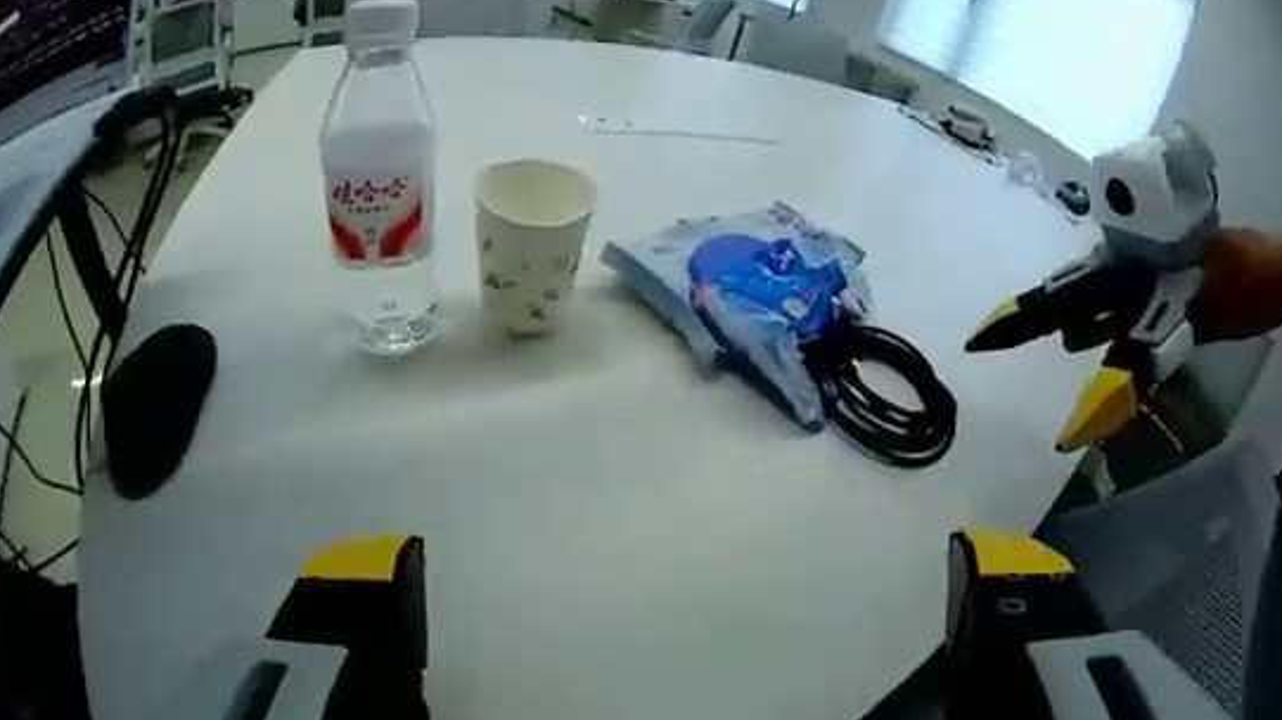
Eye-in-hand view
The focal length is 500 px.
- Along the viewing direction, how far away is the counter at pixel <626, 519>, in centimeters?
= 20.2
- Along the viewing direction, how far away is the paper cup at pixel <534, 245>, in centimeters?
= 22.3
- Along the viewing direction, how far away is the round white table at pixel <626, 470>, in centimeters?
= 22.2
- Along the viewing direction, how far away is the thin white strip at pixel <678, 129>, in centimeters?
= 61.6
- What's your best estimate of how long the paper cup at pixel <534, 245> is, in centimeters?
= 9.7
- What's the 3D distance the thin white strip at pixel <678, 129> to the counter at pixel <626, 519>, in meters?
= 0.534
